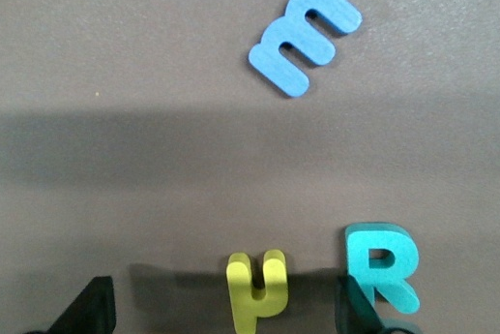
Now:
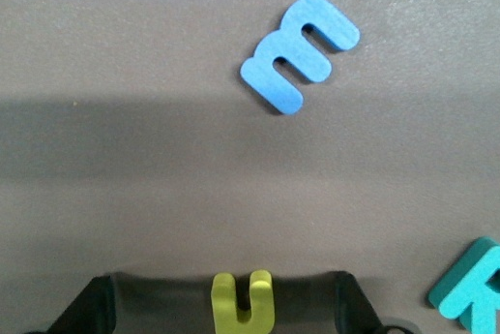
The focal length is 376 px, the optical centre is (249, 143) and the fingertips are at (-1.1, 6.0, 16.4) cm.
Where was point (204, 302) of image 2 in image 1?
[221, 282]
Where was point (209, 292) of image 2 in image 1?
[225, 271]
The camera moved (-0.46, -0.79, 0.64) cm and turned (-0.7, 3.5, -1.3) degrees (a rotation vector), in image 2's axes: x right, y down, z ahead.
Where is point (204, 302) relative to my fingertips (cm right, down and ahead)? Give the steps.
In image 1: (221, 282)
Lens distortion: small
With the camera's turn undone = (221, 282) rotated by (0.7, -3.5, 1.3) degrees = (195, 277)
Disparity in y = 277 - 302 = -25 px
Pixels from centre = 277 - 143 = 134 px
Depth = (focal length * move down - pixels from centre * move ahead) / disparity = (376 * (-0.79) - 134 * 0.64) / (-25) = (-297.04 - 85.76) / (-25) = -382.8 / (-25) = 15.3 cm
Right of the camera = (x - centre x) * depth / focal length = (204 - 249) * 15.3 / 376 = -1.8 cm
Down from the camera = (y - centre y) * depth / focal length = (302 - 143) * 15.3 / 376 = 6.5 cm
From the fingertips = (right, down, depth) - fingertips = (-1.8, 6.5, 15.3) - (-1.1, 6.0, 16.4) = (-0.7, 0.5, -1.1) cm
Between the fingers? yes
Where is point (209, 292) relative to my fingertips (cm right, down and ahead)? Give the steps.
In image 1: (225, 271)
Lens distortion: small
With the camera's turn undone = (225, 271) rotated by (0.7, -3.5, 1.3) degrees = (199, 266)
Disparity in y = 266 - 292 = -26 px
Pixels from centre = 266 - 143 = 123 px
Depth = (focal length * move down - pixels from centre * move ahead) / disparity = (376 * (-0.79) - 123 * 0.64) / (-26) = (-297.04 - 78.72) / (-26) = -375.76 / (-26) = 14.5 cm
Right of the camera = (x - centre x) * depth / focal length = (209 - 249) * 14.5 / 376 = -1.5 cm
Down from the camera = (y - centre y) * depth / focal length = (292 - 143) * 14.5 / 376 = 5.7 cm
From the fingertips = (right, down, depth) - fingertips = (-1.5, 5.7, 14.5) - (-1.1, 6.0, 16.4) = (-0.4, -0.3, -1.9) cm
Between the fingers? yes
